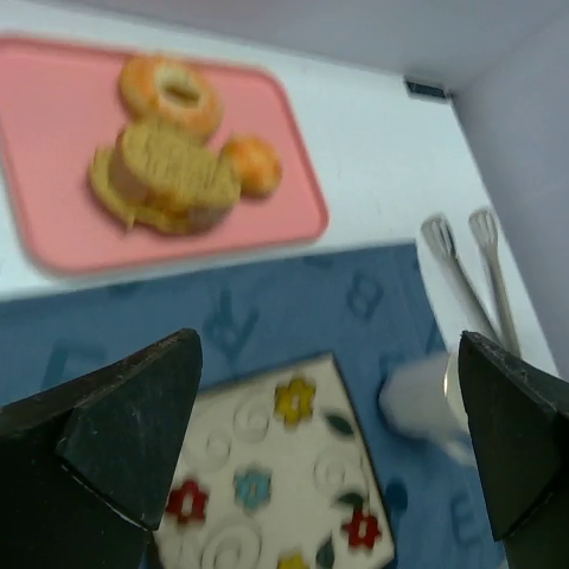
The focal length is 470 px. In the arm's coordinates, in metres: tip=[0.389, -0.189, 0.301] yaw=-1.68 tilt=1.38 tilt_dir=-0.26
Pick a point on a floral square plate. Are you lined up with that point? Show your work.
Floral square plate: at (275, 491)
Going straight down, the gripper lands at: (118, 436)
Gap right in the picture ≈ 0.138 m
Gap up in the picture ≈ -0.035 m
Picture right, in the arm's axes = (cos(yaw), sin(yaw)) = (cos(-1.68), sin(-1.68)) = (-0.109, -0.994)
Picture up, in the arm's axes = (-sin(yaw), cos(yaw)) = (0.994, -0.109)
Move = gap right × picture right + gap up × picture up = 0.138 × (-0.109, -0.994) + (-0.035) × (0.994, -0.109) = (-0.050, -0.133) m
Goal = tip + move = (0.389, -0.189) + (-0.050, -0.133) = (0.339, -0.322) m
Length of the move = √((-0.050)² + (-0.133)²) = 0.142 m
Lined up (within 0.02 m)? 0.142 ≥ 0.02, so no
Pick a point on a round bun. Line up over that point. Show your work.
Round bun: at (161, 88)
Going straight down, the gripper lands at: (118, 436)
Gap right in the picture ≈ -0.034 m (measured in the arm's xy plane; from this camera angle, the point appears right of the landing spot)
Gap up in the picture ≈ 0.312 m
Picture right, in the arm's axes = (cos(yaw), sin(yaw)) = (cos(-1.68), sin(-1.68)) = (-0.109, -0.994)
Picture up, in the arm's axes = (-sin(yaw), cos(yaw)) = (0.994, -0.109)
Move = gap right × picture right + gap up × picture up = -0.034 × (-0.109, -0.994) + 0.312 × (0.994, -0.109) = (0.314, 0.000) m
Goal = tip + move = (0.389, -0.189) + (0.314, 0.000) = (0.703, -0.189) m
Length of the move = √(0.314² + 0.000²) = 0.314 m
Lined up before the move (within 0.02 m)? 0.314 ≥ 0.02, so no
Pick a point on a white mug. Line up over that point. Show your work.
White mug: at (420, 397)
Going straight down, the gripper lands at: (118, 436)
Gap right in the picture ≈ 0.255 m
Gap up in the picture ≈ 0.052 m
Picture right, in the arm's axes = (cos(yaw), sin(yaw)) = (cos(-1.68), sin(-1.68)) = (-0.109, -0.994)
Picture up, in the arm's axes = (-sin(yaw), cos(yaw)) = (0.994, -0.109)
Move = gap right × picture right + gap up × picture up = 0.255 × (-0.109, -0.994) + 0.052 × (0.994, -0.109) = (0.024, -0.259) m
Goal = tip + move = (0.389, -0.189) + (0.024, -0.259) = (0.413, -0.448) m
Length of the move = √(0.024² + (-0.259)²) = 0.260 m
Lined up before the move (within 0.02 m)? 0.260 ≥ 0.02, so no
